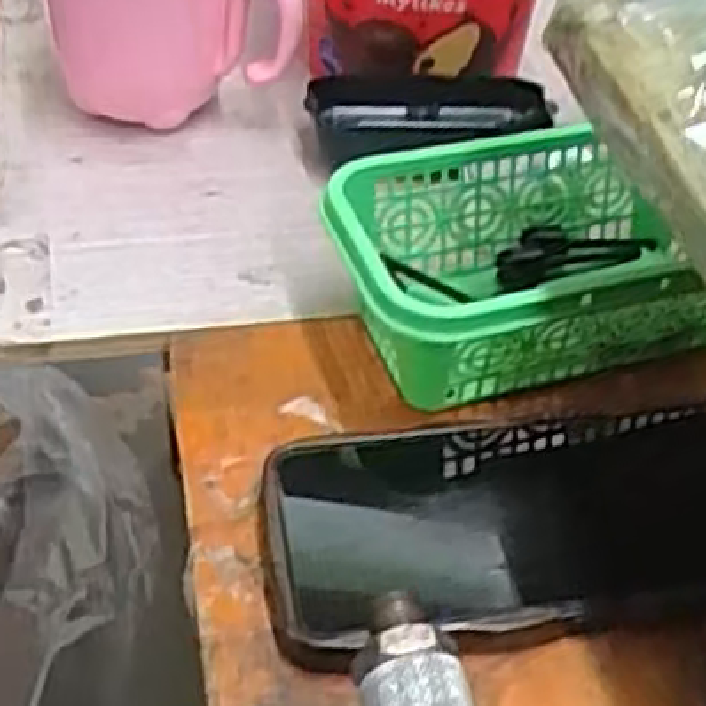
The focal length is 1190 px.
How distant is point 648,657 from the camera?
348 mm

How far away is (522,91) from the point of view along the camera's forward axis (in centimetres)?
54.9

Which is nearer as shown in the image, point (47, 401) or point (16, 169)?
point (16, 169)

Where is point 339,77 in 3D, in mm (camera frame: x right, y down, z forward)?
(-6, -127, 541)

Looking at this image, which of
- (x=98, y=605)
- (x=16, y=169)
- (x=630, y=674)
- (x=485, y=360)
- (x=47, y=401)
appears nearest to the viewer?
(x=630, y=674)

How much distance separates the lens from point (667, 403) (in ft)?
1.383

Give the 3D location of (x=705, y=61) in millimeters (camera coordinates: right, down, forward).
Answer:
(97, -81, 319)

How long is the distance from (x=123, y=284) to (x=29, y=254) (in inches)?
1.60

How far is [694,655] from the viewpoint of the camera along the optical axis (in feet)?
1.146

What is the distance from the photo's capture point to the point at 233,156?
531 mm

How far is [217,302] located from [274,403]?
62 mm

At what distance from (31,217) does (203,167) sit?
0.077 metres

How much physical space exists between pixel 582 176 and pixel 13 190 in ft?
0.776

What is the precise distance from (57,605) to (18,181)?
0.804ft

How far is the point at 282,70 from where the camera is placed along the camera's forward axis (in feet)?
1.772

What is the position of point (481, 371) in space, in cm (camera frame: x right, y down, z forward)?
(4.4, 0.6, 40.8)

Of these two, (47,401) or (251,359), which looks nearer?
(251,359)

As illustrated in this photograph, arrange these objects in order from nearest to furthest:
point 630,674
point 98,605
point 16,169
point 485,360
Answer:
point 630,674
point 485,360
point 16,169
point 98,605

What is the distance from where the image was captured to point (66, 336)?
0.440 meters

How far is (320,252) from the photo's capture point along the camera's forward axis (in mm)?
481

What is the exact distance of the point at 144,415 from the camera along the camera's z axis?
1.402m

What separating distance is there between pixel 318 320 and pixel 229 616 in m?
0.137

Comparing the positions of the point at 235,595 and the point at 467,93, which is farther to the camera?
the point at 467,93
